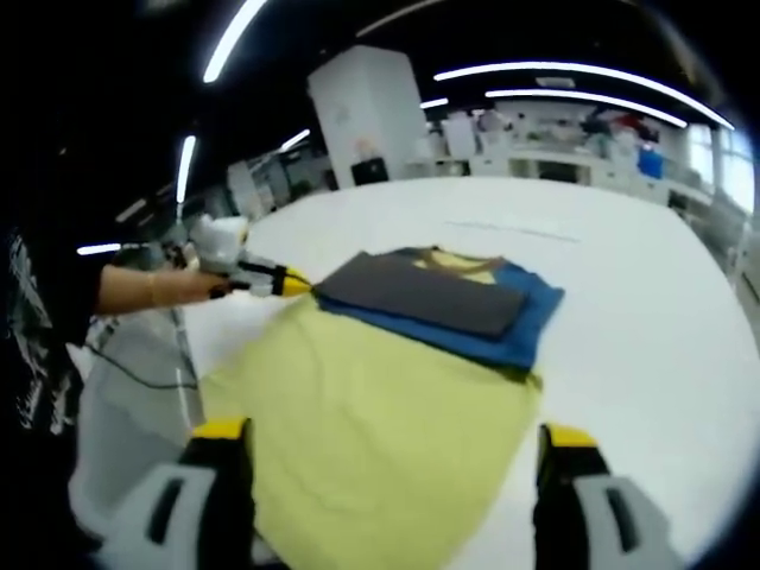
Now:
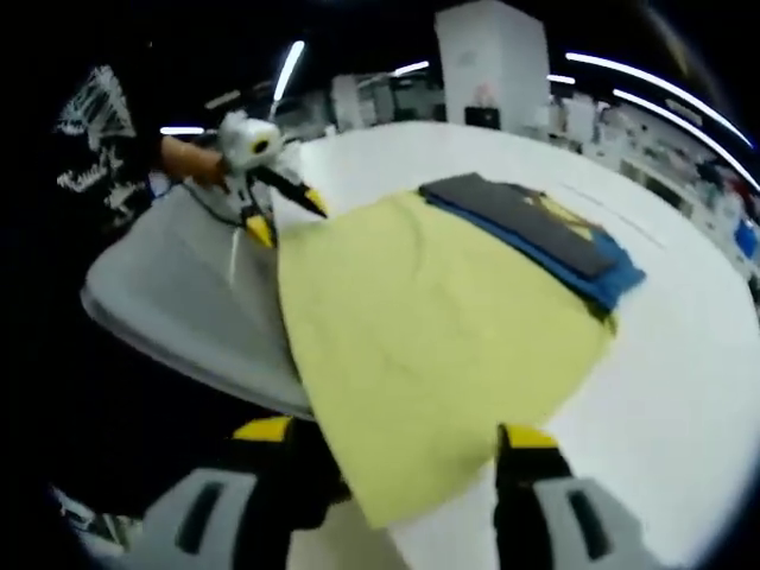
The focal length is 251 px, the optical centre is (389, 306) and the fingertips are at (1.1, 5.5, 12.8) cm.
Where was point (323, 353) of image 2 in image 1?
[269, 508]
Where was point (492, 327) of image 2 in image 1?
[404, 442]
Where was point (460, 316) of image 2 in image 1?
[370, 441]
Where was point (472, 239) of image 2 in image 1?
[368, 341]
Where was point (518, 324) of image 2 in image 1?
[429, 430]
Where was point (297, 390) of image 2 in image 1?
[260, 545]
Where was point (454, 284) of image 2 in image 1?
[357, 406]
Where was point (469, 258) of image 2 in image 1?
[367, 369]
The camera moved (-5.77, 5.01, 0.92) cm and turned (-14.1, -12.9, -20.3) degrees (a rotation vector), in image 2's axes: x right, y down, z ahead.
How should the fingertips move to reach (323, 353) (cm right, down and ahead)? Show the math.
Same point in image 1: (269, 508)
Lens distortion: too large to triangulate
Estimated depth: about 19.3 cm
Right of the camera: about -5.3 cm
Down from the camera: about 3.7 cm
From the fingertips = (right, down, depth) - fingertips = (-5.3, 3.7, 19.3) - (1.1, 5.5, 12.8) = (-6.4, -1.8, 6.5) cm
Between the fingers? no
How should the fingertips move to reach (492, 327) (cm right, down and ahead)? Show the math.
Same point in image 1: (404, 442)
Lens distortion: too large to triangulate
Estimated depth: about 18.5 cm
Right of the camera: about 8.0 cm
Down from the camera: about 1.6 cm
From the fingertips = (right, down, depth) - fingertips = (8.0, 1.6, 18.5) - (1.1, 5.5, 12.8) = (6.9, -3.9, 5.7) cm
Between the fingers? no
